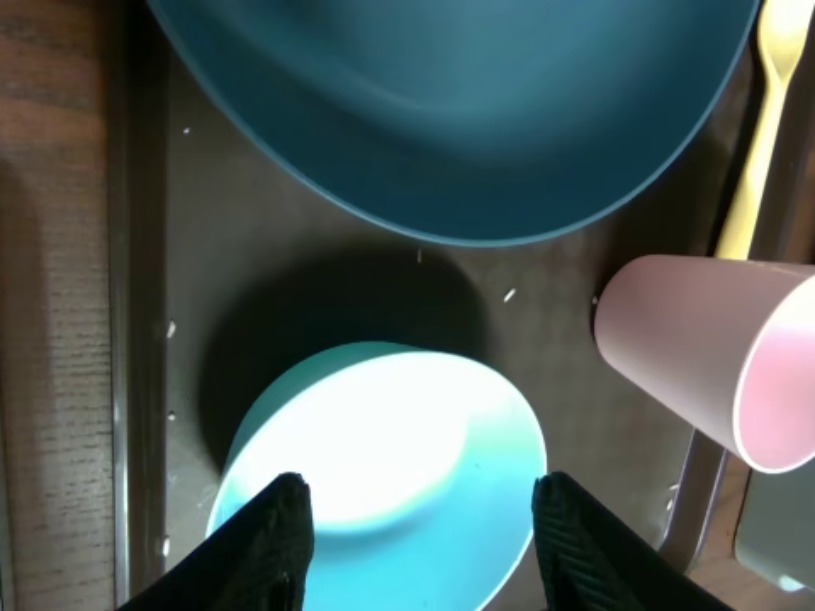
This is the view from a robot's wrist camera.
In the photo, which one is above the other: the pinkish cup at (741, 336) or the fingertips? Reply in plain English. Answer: In the photo, the pinkish cup at (741, 336) is above the fingertips.
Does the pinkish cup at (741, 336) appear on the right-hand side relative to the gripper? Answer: Yes
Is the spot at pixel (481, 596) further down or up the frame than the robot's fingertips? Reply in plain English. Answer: In the frame, the spot at pixel (481, 596) appears further down.
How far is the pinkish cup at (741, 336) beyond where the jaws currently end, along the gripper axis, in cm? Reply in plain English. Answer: Along the tool axis, the pinkish cup at (741, 336) sits beyond the tool tip by 8.6 centimeters.
